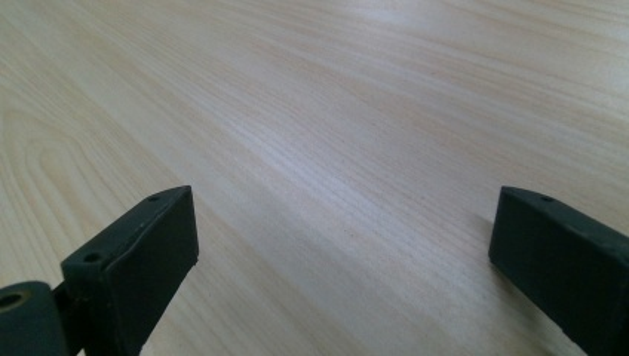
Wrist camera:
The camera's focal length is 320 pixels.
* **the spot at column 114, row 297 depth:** 59 mm
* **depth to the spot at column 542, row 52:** 131 mm
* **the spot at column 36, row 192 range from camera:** 147 mm
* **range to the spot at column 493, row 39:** 139 mm
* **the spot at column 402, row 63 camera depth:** 142 mm
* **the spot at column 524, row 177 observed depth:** 108 mm
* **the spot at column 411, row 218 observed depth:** 108 mm
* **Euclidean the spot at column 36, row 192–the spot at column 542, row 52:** 230 mm
